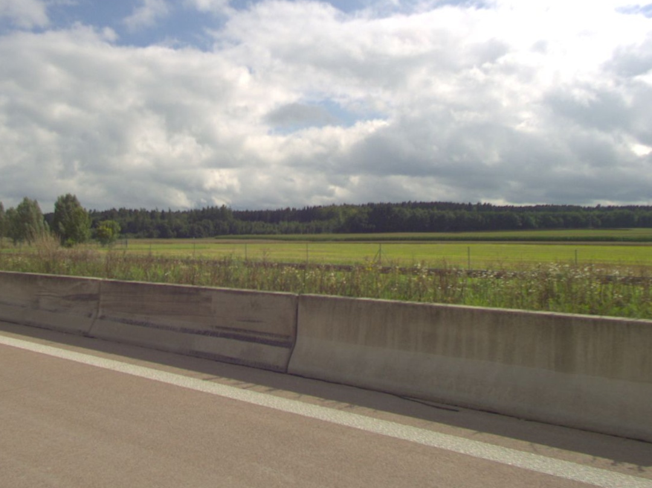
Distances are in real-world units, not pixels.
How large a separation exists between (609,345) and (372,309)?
6.41 ft

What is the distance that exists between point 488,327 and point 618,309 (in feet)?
3.12

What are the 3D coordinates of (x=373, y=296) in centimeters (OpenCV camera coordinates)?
(45, 51, 621)

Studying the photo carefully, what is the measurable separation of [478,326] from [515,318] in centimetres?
32

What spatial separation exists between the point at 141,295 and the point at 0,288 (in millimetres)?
3858

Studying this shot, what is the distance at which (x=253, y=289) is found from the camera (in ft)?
23.9

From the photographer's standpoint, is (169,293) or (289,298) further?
(169,293)

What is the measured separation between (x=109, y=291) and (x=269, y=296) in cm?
288

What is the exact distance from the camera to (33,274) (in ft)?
30.9

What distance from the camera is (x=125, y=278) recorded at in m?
8.33

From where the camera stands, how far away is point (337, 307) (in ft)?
20.2

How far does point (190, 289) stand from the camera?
24.1 feet

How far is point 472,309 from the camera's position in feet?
18.1

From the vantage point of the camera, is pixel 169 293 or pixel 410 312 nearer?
pixel 410 312

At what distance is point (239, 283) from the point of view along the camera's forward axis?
7518 mm

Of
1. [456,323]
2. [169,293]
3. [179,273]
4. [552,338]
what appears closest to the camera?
[552,338]

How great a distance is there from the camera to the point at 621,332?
4.92 m

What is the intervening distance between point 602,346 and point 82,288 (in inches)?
263

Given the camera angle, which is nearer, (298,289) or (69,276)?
(298,289)

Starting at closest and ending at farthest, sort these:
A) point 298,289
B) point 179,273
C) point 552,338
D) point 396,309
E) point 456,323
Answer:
1. point 552,338
2. point 456,323
3. point 396,309
4. point 298,289
5. point 179,273

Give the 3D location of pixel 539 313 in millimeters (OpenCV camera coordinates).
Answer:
(1673, 535, 5198)

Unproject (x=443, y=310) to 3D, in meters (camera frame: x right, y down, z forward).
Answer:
(1.01, 0.58, 5.63)

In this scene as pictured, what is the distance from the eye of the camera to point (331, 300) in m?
6.27
